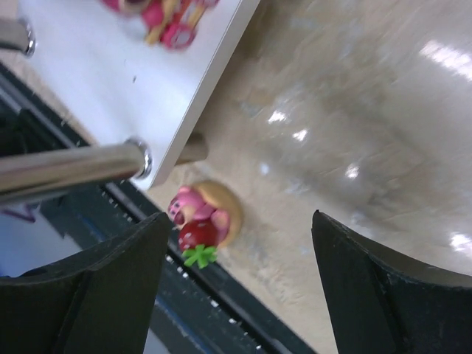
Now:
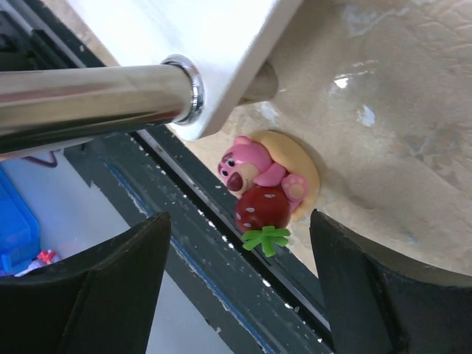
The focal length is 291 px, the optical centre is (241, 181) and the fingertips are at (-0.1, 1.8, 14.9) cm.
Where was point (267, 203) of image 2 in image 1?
[201, 229]
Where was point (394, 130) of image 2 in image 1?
[280, 176]
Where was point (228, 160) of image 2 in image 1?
[175, 203]
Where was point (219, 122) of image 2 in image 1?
[164, 176]
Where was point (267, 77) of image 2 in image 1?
[200, 143]
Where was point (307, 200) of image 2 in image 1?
[233, 228]
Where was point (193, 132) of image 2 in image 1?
[146, 183]
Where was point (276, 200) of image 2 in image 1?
[206, 227]
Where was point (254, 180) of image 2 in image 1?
[192, 215]
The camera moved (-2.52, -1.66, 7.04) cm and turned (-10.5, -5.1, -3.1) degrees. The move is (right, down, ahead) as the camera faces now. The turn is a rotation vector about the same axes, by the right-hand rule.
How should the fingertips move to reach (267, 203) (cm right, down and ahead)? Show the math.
Same point in image 1: (201, 229)
Lens distortion: small
With the camera's turn undone = (201, 229) rotated by (10.5, 5.1, 3.1) degrees = (226, 174)
Shift in x = 226 - 267 = -41 px
Pixels from centre = 226 - 241 = -15 px
Depth = (focal length · move right - pixels from centre · move ahead) / shift = (291 · (-2.52) - (-15) · 7.04) / (-41) = (-733.32 - (-105.6)) / (-41) = -627.72 / (-41) = 15.3 cm
Right of the camera = (x - centre x) · depth / focal length = (267 - 241) · 15.3 / 291 = 1.4 cm
Down from the camera = (y - centre y) · depth / focal length = (203 - 181) · 15.3 / 291 = 1.2 cm
Offset = (right, down, depth) - fingertips = (1.4, 1.2, 15.3) - (-0.1, 1.8, 14.9) = (1.5, -0.6, 0.4) cm
Would the fingertips close on that exact spot? maybe
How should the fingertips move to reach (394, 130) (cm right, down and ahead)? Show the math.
Same point in image 1: (280, 176)
Lens distortion: small
With the camera's turn undone = (280, 176) rotated by (10.5, 5.1, 3.1) degrees = (310, 124)
Shift in x = 310 - 394 = -84 px
Pixels from centre = 310 - 241 = 69 px
Depth = (focal length · move right - pixels from centre · move ahead) / shift = (291 · (-2.52) - 69 · 7.04) / (-84) = (-733.32 - 485.76) / (-84) = -1219.08 / (-84) = 14.5 cm
Right of the camera = (x - centre x) · depth / focal length = (394 - 241) · 14.5 / 291 = 7.6 cm
Down from the camera = (y - centre y) · depth / focal length = (130 - 181) · 14.5 / 291 = -2.5 cm
Offset = (right, down, depth) - fingertips = (7.6, -2.5, 14.5) - (-0.1, 1.8, 14.9) = (7.7, -4.3, -0.4) cm
Would the fingertips close on that exact spot? no
